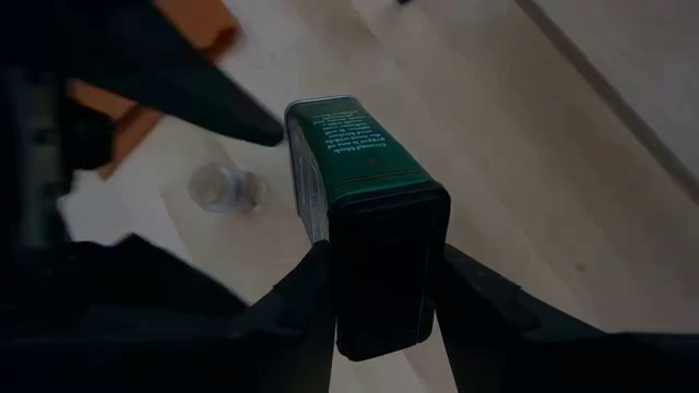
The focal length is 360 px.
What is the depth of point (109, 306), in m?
0.127
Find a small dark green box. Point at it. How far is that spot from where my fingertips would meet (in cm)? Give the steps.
Where the fingertips would meet: pixel (387, 258), depth ≈ 10.9 cm
Small dark green box: pixel (372, 202), depth ≈ 8.3 cm
Ahead = object depth - fingertip depth = 8.3 - 10.9 = -2.6 cm
Right of the fingertips ≈ -0.6 cm
Down from the fingertips ≈ -1.8 cm
Total distance = sqrt(ahead^2 + right^2 + down^2) = sqrt((-2.6)^2 + (-0.6)^2 + (-1.8)^2) = 3.2 cm
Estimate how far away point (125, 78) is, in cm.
9.1
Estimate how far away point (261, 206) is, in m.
0.322
